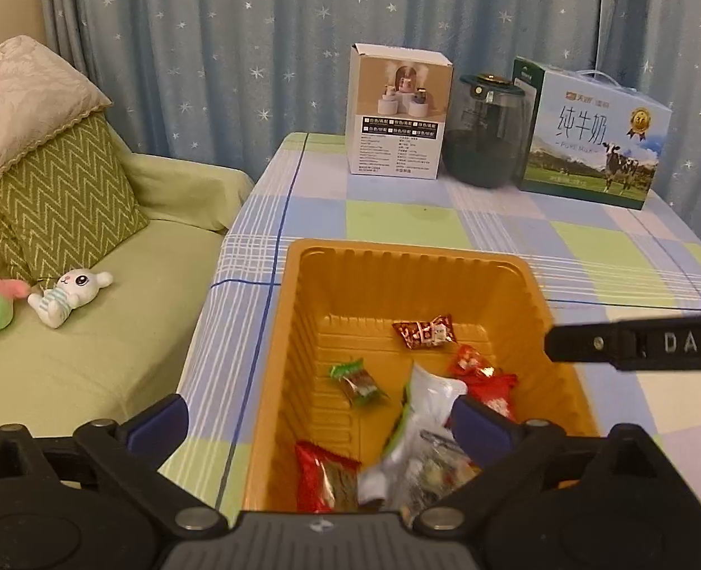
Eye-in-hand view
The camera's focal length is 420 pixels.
Input: How far is the surface at (432, 205) from me, looking through this camera in cm? Tell me briefly.
Output: That's 56 cm.
Input: How far is the surface at (22, 212) from me, looking through this camera in cm? Tell me briefly.
Output: That's 74 cm.
Input: How far is the surface at (611, 248) from me, looking through this camera in cm? Tell me briefly.
Output: That's 52 cm.
Input: How far is the surface at (62, 184) from me, looking through this camera in cm? Tell me briefly.
Output: That's 81 cm.
